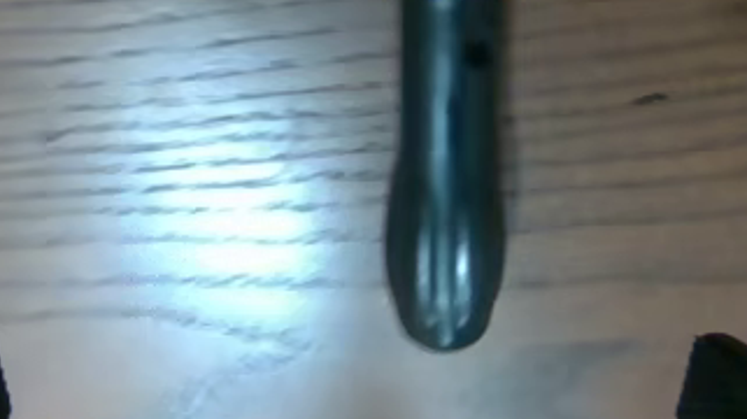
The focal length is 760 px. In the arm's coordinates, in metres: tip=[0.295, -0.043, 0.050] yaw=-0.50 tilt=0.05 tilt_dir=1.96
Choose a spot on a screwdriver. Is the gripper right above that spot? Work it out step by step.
Screwdriver: at (445, 208)
Spot straight below the gripper: (350, 166)
Offset right in the picture ~ 0.017 m
Offset up in the picture ~ -0.001 m
Picture right, in the arm's axes = (cos(yaw), sin(yaw)) = (cos(-0.50), sin(-0.50)) = (0.878, -0.479)
Picture up, in the arm's axes = (-sin(yaw), cos(yaw)) = (0.479, 0.878)
Move = offset right * picture right + offset up * picture up = 0.017 * (0.878, -0.479) + (-0.001) * (0.479, 0.878) = (0.014, -0.009) m
Target = tip + move = (0.295, -0.043) + (0.014, -0.009) = (0.309, -0.052) m
Distance to move = sqrt(0.014**2 + (-0.009)**2) = 0.017 m
Lined up (within 0.02 m)? 0.017 < 0.02, so yes
